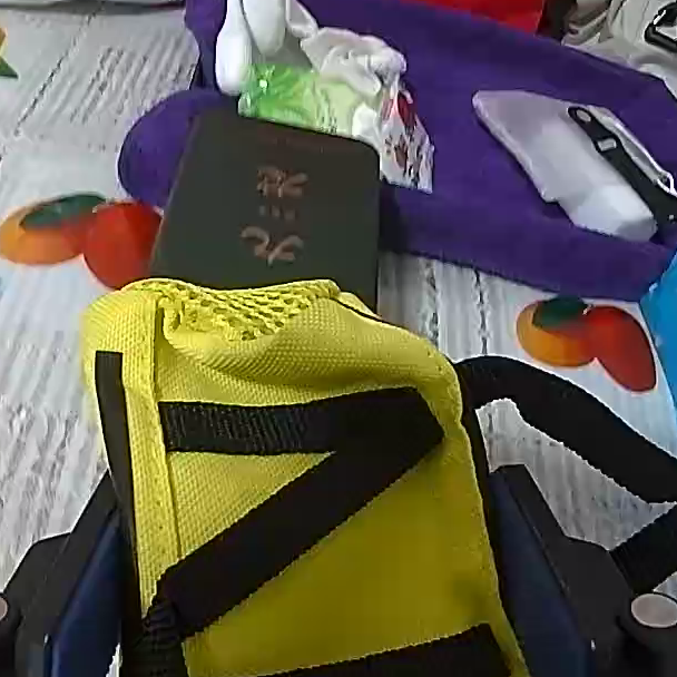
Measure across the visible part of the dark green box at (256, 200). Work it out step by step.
Real size ≈ 7.8 cm
Endpoints: (172, 183), (379, 226)
Size in pixels = √((379 - 172)² + (226 - 183)²) = 211 px
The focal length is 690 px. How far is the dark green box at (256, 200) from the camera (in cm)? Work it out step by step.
Distance from the camera = focal length × real size / size in pixels = 690 × 7.8 / 211 = 25.5 cm
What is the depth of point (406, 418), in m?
0.112
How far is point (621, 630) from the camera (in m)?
0.069
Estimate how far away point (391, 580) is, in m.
0.099
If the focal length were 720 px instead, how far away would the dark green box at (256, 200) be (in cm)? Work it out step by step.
Distance from the camera = focal length × real size / size in pixels = 720 × 7.8 / 211 = 26.6 cm
